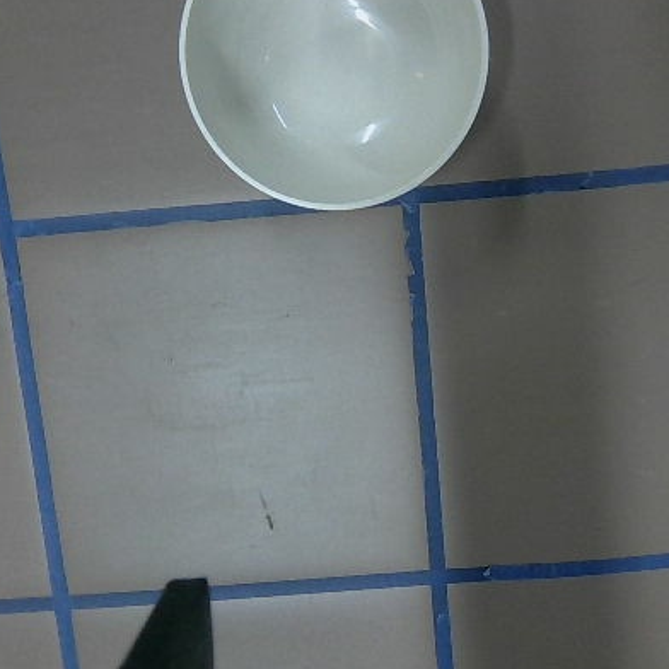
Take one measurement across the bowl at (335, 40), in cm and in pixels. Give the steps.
Real size ≈ 15.0 cm
Edge pixels: (180, 52), (487, 52)
Size in the image = 487 − 180 = 307 px
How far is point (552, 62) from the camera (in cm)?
45.1
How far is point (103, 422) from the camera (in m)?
0.487
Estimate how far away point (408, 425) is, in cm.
48.5
